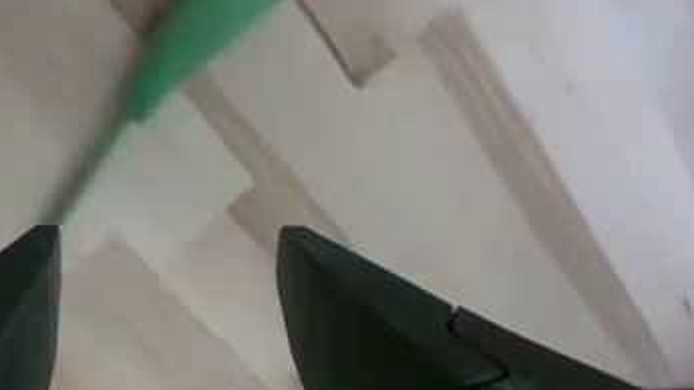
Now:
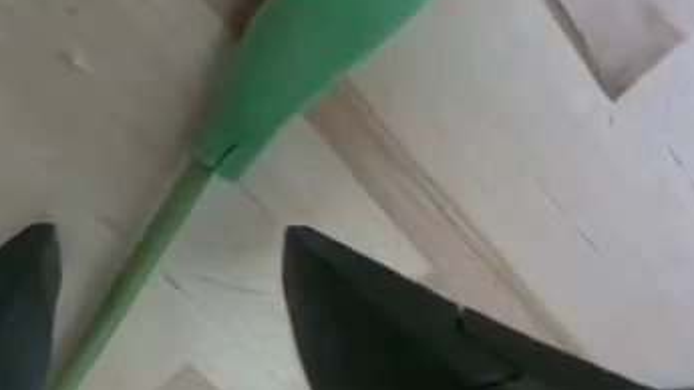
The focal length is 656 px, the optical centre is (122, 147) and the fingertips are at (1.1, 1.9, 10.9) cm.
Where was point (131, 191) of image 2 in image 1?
[85, 127]
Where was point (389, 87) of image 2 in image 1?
[227, 74]
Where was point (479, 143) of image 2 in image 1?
[280, 108]
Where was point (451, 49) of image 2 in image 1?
[263, 54]
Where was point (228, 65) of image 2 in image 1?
[139, 61]
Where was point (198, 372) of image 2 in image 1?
[120, 237]
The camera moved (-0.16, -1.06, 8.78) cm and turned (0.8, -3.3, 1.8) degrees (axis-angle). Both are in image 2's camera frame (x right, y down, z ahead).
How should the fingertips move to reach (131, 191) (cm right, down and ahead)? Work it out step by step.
In image 1: (85, 127)
Lens distortion: small
With the camera's turn undone = (85, 127) rotated by (-0.8, 3.3, -1.8) degrees = (122, 137)
Parallax in y = 137 - 191 = -54 px
Pixels from centre = 137 - 147 = -10 px
Depth = (focal length * move down - pixels from centre * move ahead) / parallax = (656 * (-1.06) - (-10) * 8.78) / (-54) = (-695.36 - (-87.8)) / (-54) = -607.56 / (-54) = 11.3 cm
Right of the camera = (x - centre x) * depth / focal length = (131 - 122) * 11.3 / 656 = 0.2 cm
Down from the camera = (y - centre y) * depth / focal length = (191 - 147) * 11.3 / 656 = 0.8 cm
From the fingertips = (right, down, depth) - fingertips = (0.2, 0.8, 11.3) - (1.1, 1.9, 10.9) = (-0.9, -1.1, 0.4) cm
Between the fingers? maybe
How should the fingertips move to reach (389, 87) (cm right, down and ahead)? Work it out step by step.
In image 1: (227, 74)
Lens distortion: small
With the camera's turn undone = (227, 74) rotated by (-0.8, 3.3, -1.8) degrees = (264, 79)
Parallax in x = 264 - 389 = -125 px
Pixels from centre = 264 - 122 = 142 px
Depth = (focal length * move right - pixels from centre * move ahead) / parallax = (656 * (-0.16) - 142 * 8.78) / (-125) = (-104.96 - 1246.76) / (-125) = -1351.72 / (-125) = 10.8 cm
Right of the camera = (x - centre x) * depth / focal length = (389 - 122) * 10.8 / 656 = 4.4 cm
Down from the camera = (y - centre y) * depth / focal length = (87 - 147) * 10.8 / 656 = -1.0 cm
From the fingertips = (right, down, depth) - fingertips = (4.4, -1.0, 10.8) - (1.1, 1.9, 10.9) = (3.3, -2.9, -0.1) cm
Between the fingers? no
